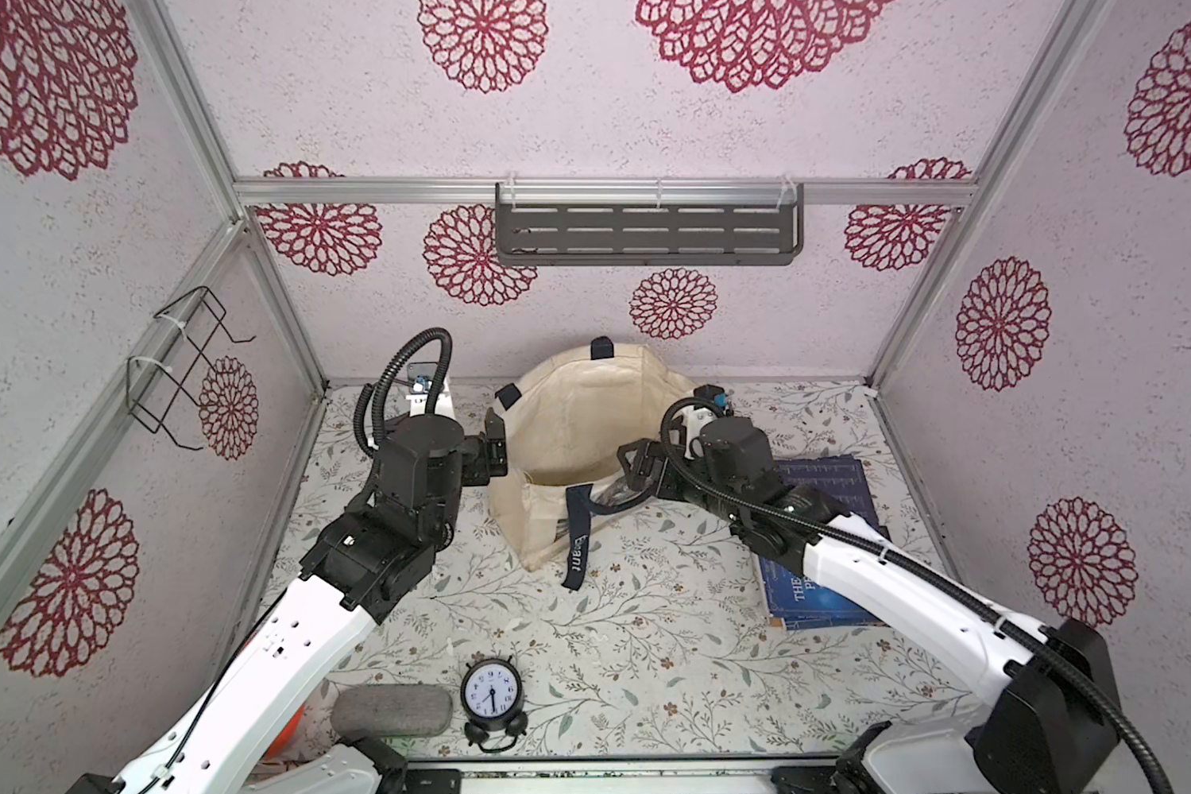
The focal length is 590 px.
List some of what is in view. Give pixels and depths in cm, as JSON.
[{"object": "black analog alarm clock", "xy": [491, 688], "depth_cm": 81.7}, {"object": "grey sponge block", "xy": [401, 711], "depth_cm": 79.2}]
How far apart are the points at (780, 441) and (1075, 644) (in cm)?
73.0
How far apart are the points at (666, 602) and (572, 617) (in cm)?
15.0
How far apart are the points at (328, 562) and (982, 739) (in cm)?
54.2
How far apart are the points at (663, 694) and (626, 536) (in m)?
0.26
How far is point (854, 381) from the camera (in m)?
1.25
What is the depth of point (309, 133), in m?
0.89
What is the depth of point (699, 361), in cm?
126.6
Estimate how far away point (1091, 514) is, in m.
0.78
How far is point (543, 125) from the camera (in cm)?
88.3
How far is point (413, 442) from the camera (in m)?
0.49
